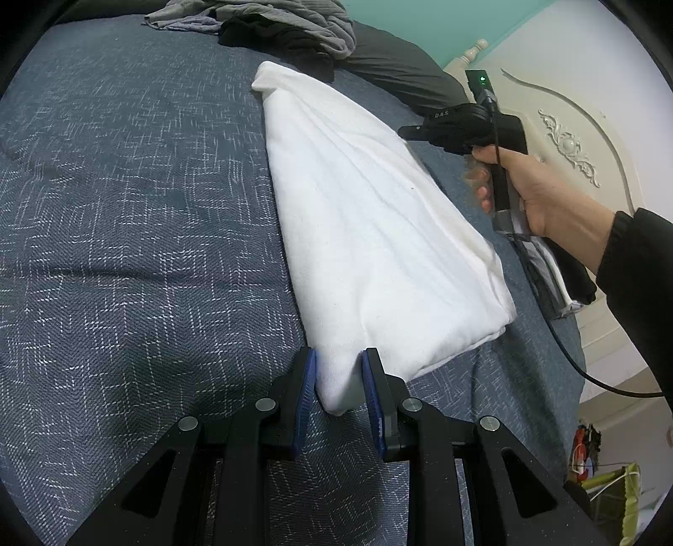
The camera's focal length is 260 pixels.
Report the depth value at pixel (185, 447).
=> 0.054 m
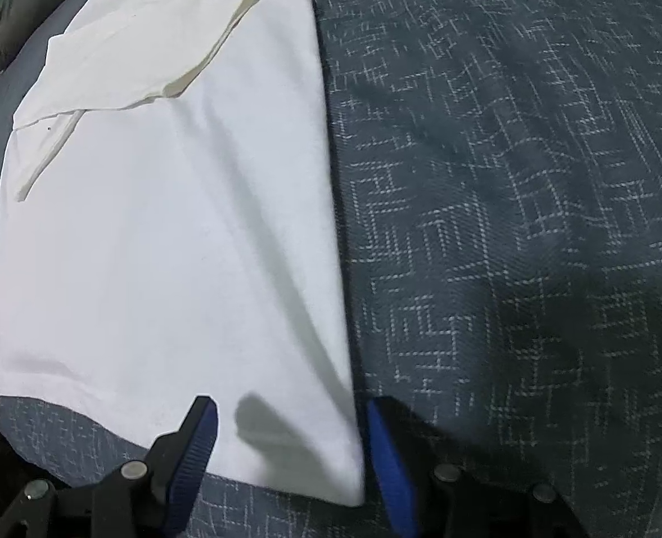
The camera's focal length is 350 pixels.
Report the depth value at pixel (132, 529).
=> 0.045 m
